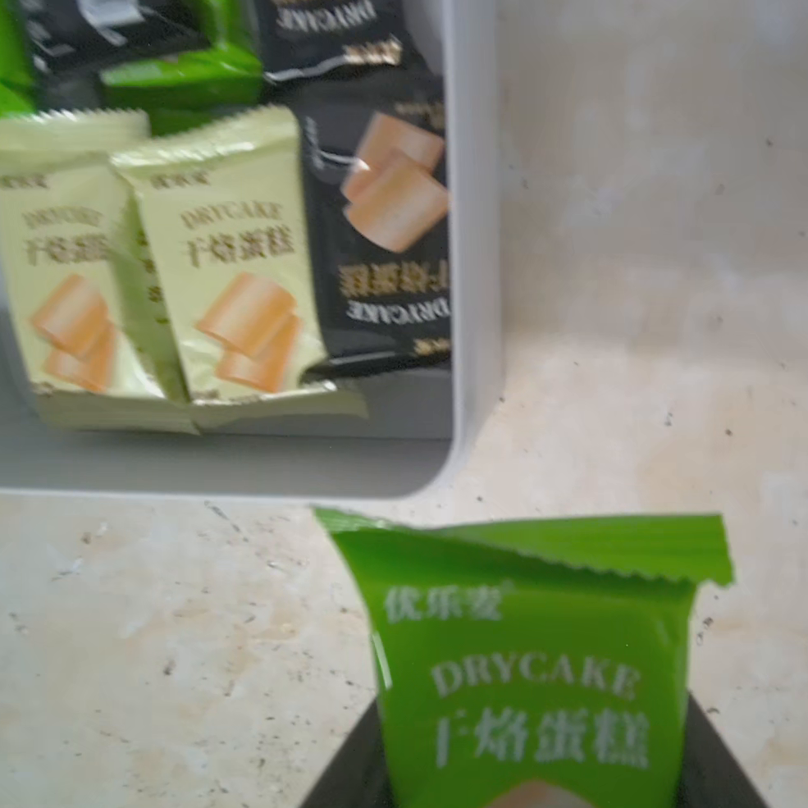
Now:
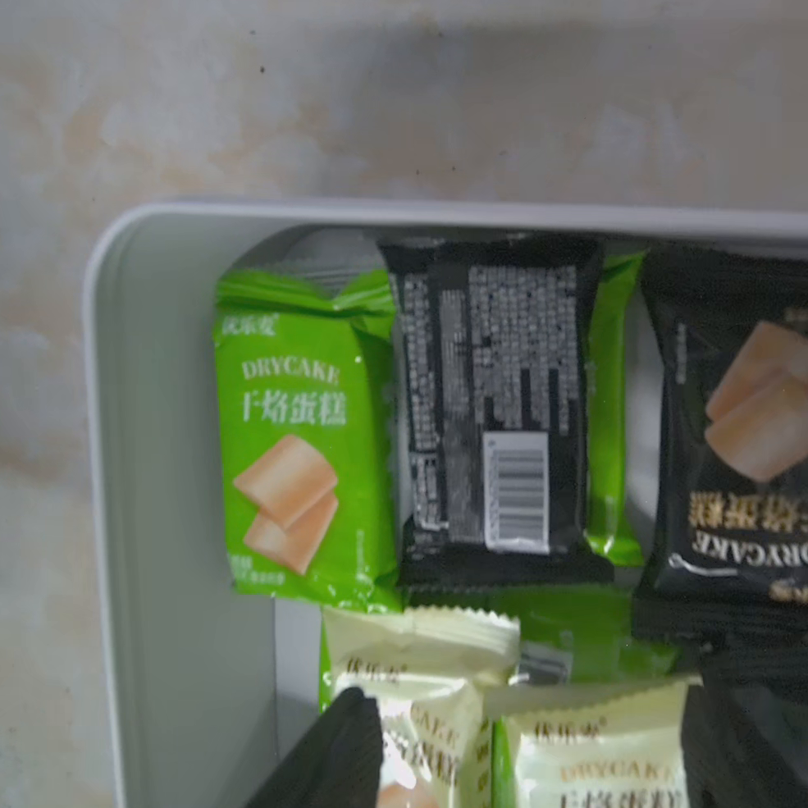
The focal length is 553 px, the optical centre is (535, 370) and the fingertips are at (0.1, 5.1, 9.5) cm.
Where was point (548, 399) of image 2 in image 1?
out of view
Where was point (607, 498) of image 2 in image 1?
[211, 0]
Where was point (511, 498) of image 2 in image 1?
out of view
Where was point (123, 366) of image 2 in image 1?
out of view
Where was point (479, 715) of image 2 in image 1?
[122, 200]
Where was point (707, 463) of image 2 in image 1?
out of view
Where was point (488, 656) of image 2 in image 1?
[120, 146]
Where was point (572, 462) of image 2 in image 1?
out of view
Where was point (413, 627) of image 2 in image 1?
[51, 134]
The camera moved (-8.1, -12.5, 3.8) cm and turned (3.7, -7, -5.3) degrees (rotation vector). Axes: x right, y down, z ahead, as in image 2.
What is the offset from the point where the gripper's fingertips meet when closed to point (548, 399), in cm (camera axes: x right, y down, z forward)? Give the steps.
Same point in image 1: out of view, so can't triangulate
Depth by eye ≈ 12.2 cm
Right of the camera = (x - centre x) * depth / focal length = (548 - 535) * 12.2 / 553 = 0.3 cm
Down from the camera = (y - centre y) * depth / focal length = (399 - 370) * 12.2 / 553 = 0.6 cm
From the fingertips = (right, down, depth) - fingertips = (0.3, 0.6, 12.2) - (0.1, 5.1, 9.5) = (0.2, -4.5, 2.7) cm
Between the fingers? no
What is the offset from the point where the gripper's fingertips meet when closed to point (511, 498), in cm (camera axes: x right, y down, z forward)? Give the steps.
Same point in image 1: out of view, so can't triangulate
Depth by eye ≈ 12.5 cm
Right of the camera ≈ -0.5 cm
Down from the camera ≈ 2.7 cm
From the fingertips = (right, down, depth) - fingertips = (-0.5, 2.7, 12.5) - (0.1, 5.1, 9.5) = (-0.6, -2.4, 3.0) cm
Between the fingers? no
